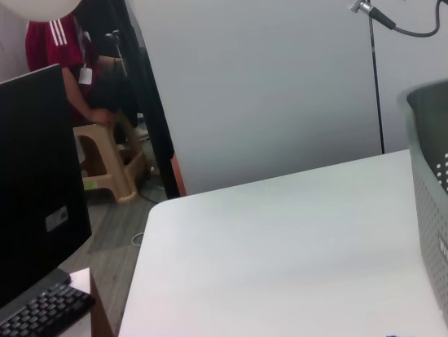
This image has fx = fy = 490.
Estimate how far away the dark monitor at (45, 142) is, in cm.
89.7
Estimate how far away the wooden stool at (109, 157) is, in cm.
270.7
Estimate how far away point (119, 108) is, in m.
2.638
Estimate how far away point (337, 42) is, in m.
0.862
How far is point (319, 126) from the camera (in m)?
0.925
